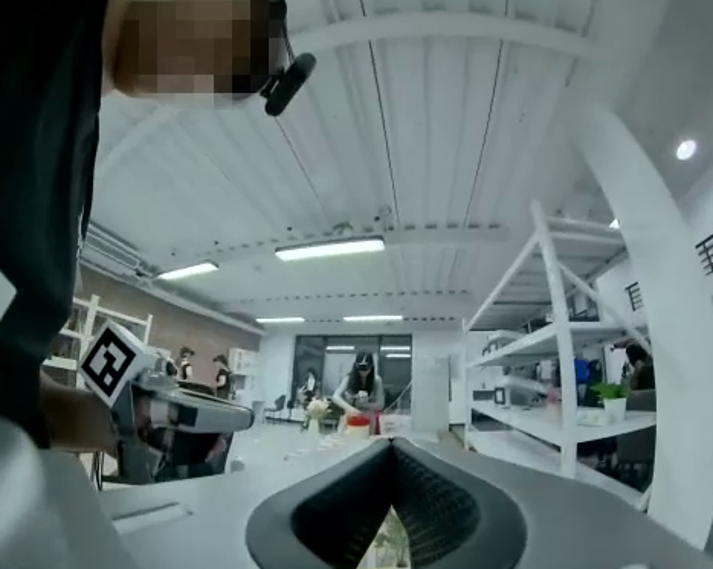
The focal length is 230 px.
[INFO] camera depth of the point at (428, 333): 17.0 feet
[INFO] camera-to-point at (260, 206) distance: 7.9 feet
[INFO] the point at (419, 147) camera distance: 5.4 feet
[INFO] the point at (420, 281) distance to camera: 12.2 feet
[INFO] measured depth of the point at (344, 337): 17.1 feet
